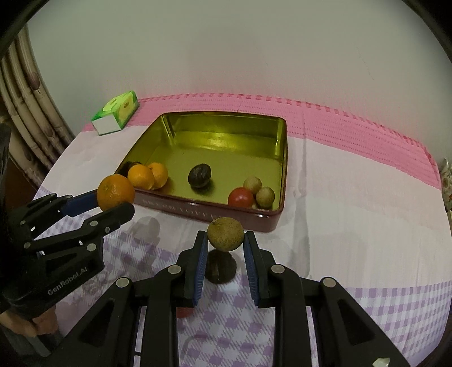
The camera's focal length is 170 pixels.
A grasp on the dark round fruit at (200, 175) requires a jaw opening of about 0.034 m.
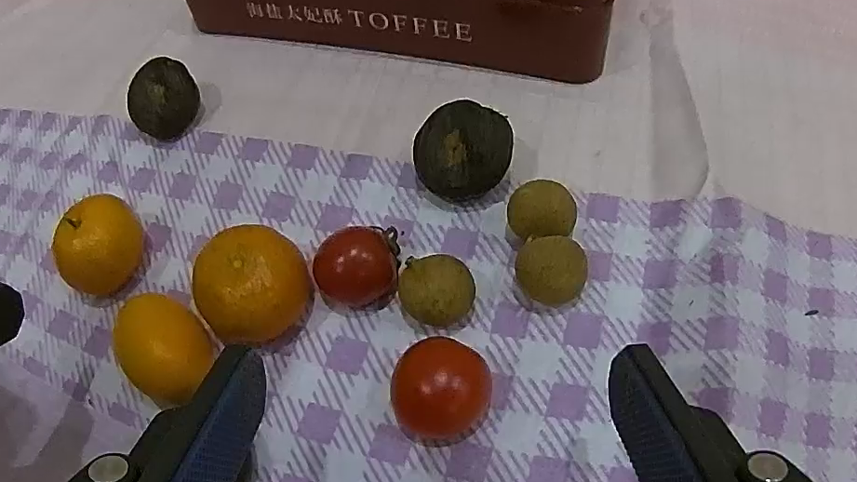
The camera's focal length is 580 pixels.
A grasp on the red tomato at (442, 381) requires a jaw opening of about 0.030 m.
